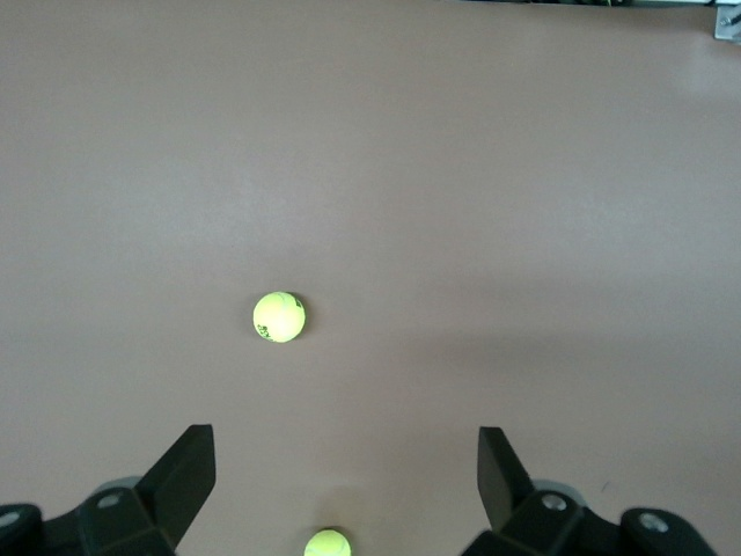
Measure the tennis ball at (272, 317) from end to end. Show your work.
Real size ~ 6.7 cm
Endpoints: (254, 317), (305, 317)
Apparent size = 305 - 254 = 51 px
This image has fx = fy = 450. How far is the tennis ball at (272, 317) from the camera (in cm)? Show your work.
Distance = focal length * real size / apparent size = 450 * 6.7 / 51 = 59.1 cm
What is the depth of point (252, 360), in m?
0.648
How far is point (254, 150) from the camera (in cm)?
61.9
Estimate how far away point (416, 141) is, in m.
0.620
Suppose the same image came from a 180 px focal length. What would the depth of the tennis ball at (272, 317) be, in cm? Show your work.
Distance = focal length * real size / apparent size = 180 * 6.7 / 51 = 23.6 cm
